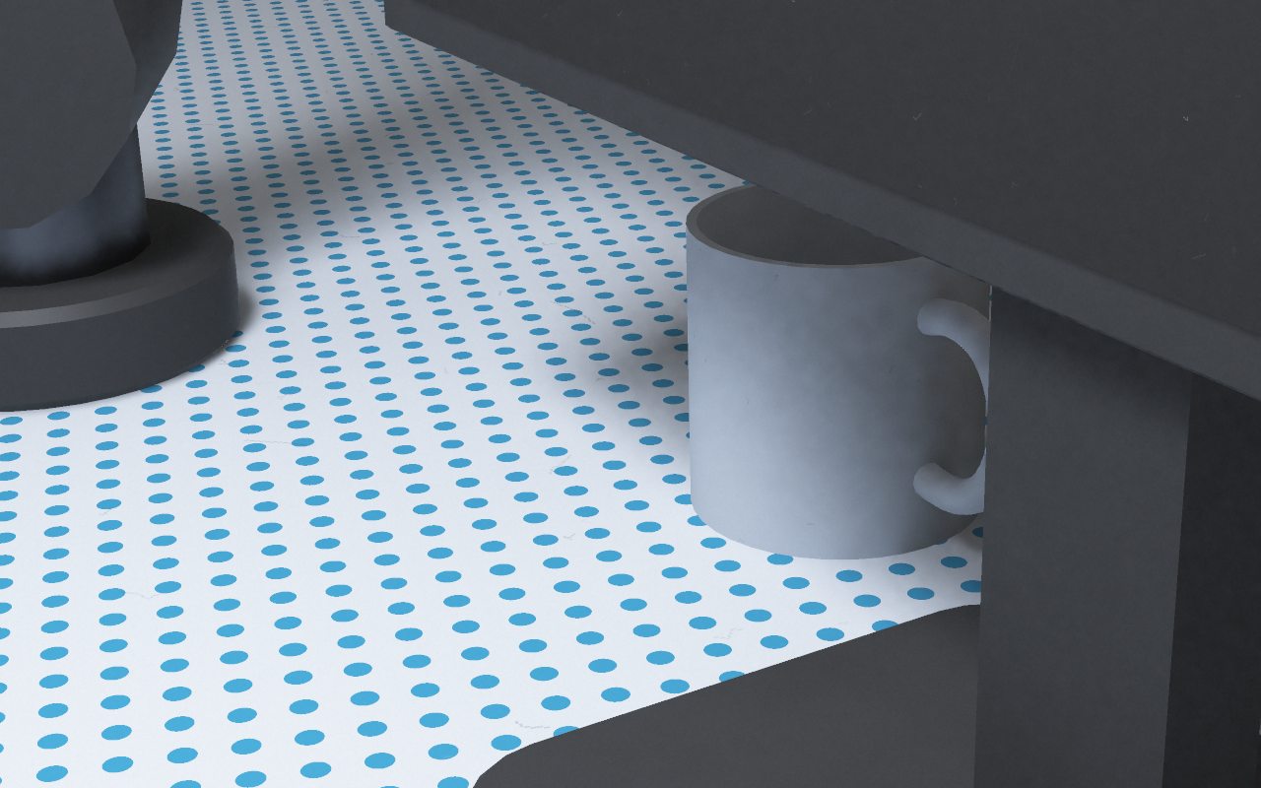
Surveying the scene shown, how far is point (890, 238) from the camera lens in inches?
17.46

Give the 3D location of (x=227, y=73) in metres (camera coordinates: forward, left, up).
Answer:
(1.164, 0.211, 0.168)

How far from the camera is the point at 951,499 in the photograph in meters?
0.602

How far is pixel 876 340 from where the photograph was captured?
59.6cm

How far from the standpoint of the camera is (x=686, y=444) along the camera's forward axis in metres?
0.697

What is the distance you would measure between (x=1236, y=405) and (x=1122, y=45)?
0.071m

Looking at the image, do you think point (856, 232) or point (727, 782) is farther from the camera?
point (856, 232)

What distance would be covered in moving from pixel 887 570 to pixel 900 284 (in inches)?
3.19

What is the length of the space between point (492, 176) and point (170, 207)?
186 mm

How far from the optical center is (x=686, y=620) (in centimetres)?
59.0

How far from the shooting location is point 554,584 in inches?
24.05

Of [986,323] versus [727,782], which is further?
[986,323]

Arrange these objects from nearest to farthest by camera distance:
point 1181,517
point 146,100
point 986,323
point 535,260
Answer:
point 1181,517, point 986,323, point 146,100, point 535,260

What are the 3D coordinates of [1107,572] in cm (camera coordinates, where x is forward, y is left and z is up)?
(42.2, -9.1, -3.4)

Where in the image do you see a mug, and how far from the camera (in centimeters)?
[829, 383], 60.0 centimeters

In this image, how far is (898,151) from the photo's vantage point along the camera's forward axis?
43.4cm

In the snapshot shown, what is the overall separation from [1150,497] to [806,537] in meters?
0.219

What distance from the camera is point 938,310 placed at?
0.590m
